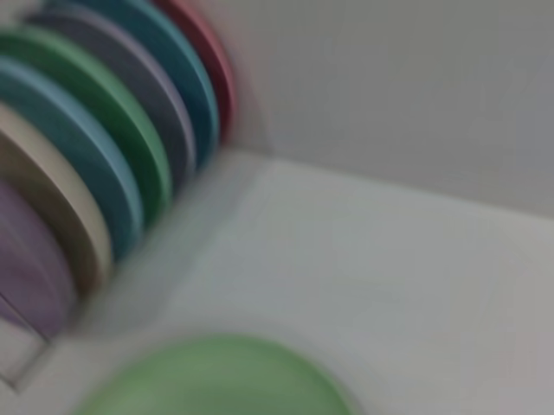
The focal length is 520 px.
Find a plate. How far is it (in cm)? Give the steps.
Location: (61, 117)
Opposite edges: (12, 59), (140, 235)
Size in pixels = sqrt((140 - 12)**2 + (235 - 59)**2) = 218 px
Physical size ~ 14.8 cm
Depth = focal length * physical size / size in pixels = 520 * 14.8 / 218 = 35.3 cm
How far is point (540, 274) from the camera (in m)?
0.418
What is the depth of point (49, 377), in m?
0.405
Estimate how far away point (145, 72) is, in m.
0.389
